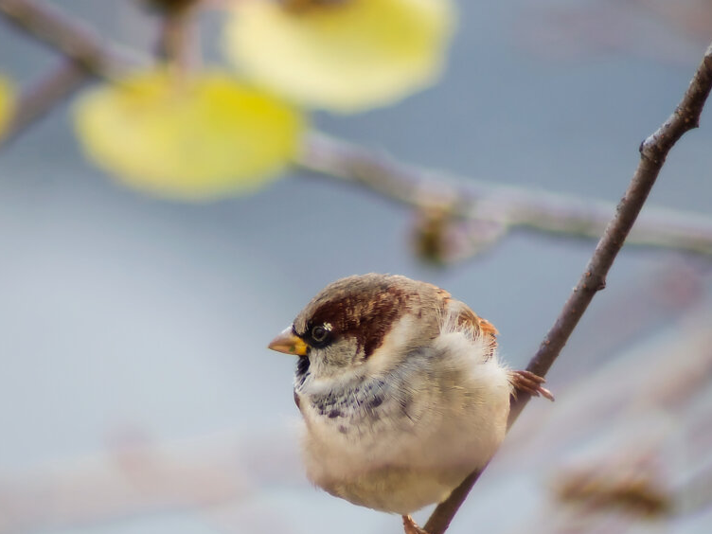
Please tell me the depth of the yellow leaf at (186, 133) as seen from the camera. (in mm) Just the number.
423
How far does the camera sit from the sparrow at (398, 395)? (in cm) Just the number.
46.1
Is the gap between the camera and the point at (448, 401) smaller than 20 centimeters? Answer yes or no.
No.
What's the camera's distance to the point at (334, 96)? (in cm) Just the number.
41.8
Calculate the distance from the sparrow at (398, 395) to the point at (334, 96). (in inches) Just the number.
3.9
